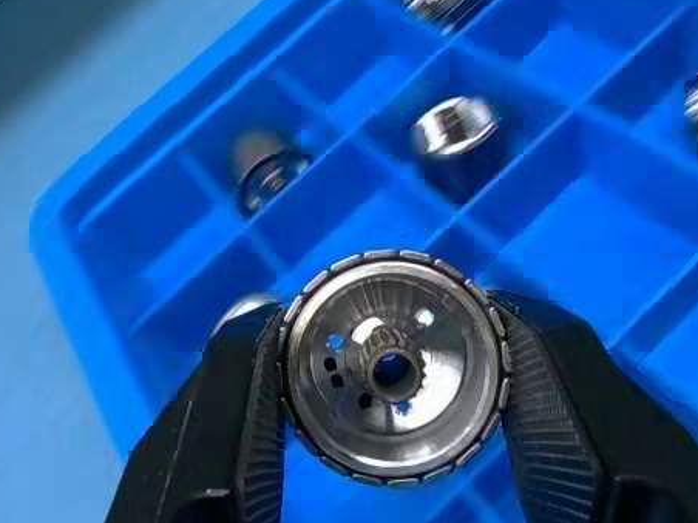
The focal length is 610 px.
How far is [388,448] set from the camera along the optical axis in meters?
0.10

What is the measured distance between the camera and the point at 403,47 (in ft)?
0.82

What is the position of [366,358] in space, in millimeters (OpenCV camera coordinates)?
(3, 15, 95)

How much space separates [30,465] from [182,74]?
17.0cm

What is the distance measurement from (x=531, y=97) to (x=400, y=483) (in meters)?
0.15

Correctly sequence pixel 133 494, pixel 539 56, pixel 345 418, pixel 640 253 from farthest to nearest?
pixel 539 56 → pixel 640 253 → pixel 345 418 → pixel 133 494

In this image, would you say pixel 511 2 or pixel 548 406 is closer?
pixel 548 406

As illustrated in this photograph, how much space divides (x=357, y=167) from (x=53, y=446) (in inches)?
6.59

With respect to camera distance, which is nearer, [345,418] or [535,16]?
[345,418]

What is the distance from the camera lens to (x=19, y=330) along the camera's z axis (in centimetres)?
28.3

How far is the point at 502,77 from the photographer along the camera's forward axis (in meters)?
0.21

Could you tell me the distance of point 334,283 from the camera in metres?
0.10

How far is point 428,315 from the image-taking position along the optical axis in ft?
0.32

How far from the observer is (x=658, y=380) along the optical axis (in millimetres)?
161

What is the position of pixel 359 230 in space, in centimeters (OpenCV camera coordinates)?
(0.4, -1.2, 23.0)

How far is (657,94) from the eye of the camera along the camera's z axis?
0.21 m

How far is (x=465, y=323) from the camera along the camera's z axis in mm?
96

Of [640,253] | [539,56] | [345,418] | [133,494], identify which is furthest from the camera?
[539,56]

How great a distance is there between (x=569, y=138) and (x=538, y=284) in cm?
5.0

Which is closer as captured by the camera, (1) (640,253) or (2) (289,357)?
(2) (289,357)

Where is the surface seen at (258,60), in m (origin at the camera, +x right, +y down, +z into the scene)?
(-0.035, -0.078, 0.232)
